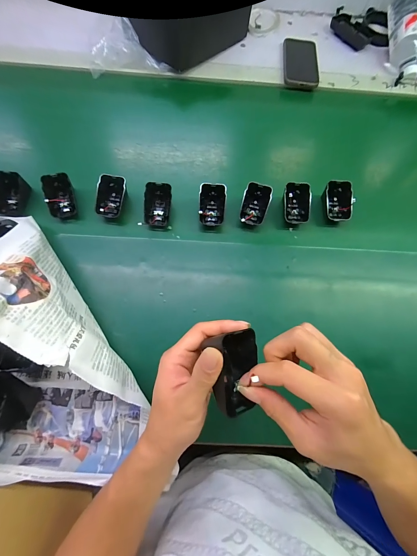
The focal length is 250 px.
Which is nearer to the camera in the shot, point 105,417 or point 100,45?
point 105,417

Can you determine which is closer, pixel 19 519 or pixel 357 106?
pixel 19 519

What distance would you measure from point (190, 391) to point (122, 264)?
26.3 centimetres

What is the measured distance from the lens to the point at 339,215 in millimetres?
440

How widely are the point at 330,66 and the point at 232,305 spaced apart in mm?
643

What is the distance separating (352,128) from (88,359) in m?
0.915

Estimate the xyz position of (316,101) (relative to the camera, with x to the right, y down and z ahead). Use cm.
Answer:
(26.1, -42.7, 59.8)

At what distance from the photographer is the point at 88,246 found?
0.411 meters

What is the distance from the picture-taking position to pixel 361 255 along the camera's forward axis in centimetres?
41.2

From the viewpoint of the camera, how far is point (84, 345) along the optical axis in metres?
0.271

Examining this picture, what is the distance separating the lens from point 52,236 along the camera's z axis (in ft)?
1.348

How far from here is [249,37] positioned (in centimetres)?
60.3

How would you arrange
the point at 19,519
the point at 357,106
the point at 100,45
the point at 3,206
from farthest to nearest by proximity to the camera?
the point at 357,106
the point at 100,45
the point at 3,206
the point at 19,519

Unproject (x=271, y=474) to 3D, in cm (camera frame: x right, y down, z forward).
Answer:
(8.6, 26.8, 33.7)

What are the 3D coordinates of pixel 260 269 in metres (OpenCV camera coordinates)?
(0.086, -0.014, 0.413)

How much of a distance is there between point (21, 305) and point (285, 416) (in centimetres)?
25.8

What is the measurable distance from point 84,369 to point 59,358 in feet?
0.084

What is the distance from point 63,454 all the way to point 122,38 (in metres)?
0.744

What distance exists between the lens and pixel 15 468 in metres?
0.297

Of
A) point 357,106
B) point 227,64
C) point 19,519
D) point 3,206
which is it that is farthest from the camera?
point 357,106

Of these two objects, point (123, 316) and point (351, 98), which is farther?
point (351, 98)

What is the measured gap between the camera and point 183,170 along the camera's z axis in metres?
0.468

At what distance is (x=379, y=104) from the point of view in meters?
0.614
